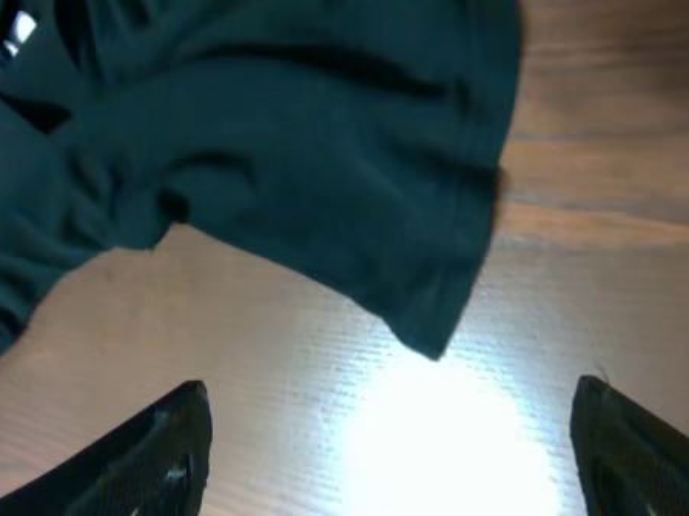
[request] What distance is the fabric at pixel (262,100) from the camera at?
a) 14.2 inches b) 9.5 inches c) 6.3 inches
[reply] b
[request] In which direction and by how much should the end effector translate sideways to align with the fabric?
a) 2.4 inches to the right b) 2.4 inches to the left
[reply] b
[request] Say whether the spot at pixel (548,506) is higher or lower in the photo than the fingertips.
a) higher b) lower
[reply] b
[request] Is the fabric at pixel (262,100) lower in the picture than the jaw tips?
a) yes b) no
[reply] b
